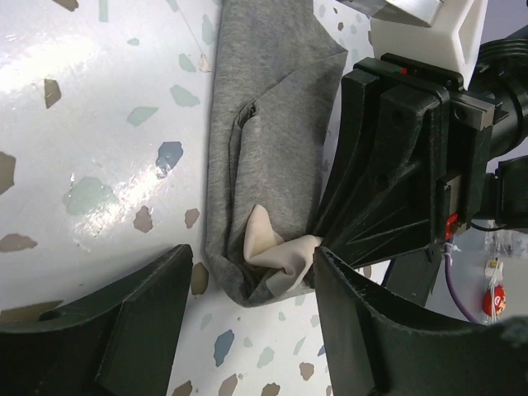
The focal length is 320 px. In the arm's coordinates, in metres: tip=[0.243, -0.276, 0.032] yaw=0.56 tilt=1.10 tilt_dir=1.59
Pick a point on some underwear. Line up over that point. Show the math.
Underwear: pixel (264, 140)
Going straight down, the gripper lands at: (224, 249)
Gap right in the picture ≈ 0.024 m
Gap up in the picture ≈ 0.058 m
Picture right, in the arm's axes = (cos(yaw), sin(yaw)) = (cos(0.56), sin(0.56)) = (0.847, 0.531)
Picture up, in the arm's axes = (-sin(yaw), cos(yaw)) = (-0.531, 0.847)
Move = gap right × picture right + gap up × picture up = 0.024 × (0.847, 0.531) + 0.058 × (-0.531, 0.847) = (-0.010, 0.062) m
Goal = tip + move = (0.243, -0.276) + (-0.010, 0.062) = (0.233, -0.214) m
Distance to move = √((-0.010)² + 0.062²) = 0.063 m
Already lined up (within 0.02 m)? 0.063 ≥ 0.02, so no
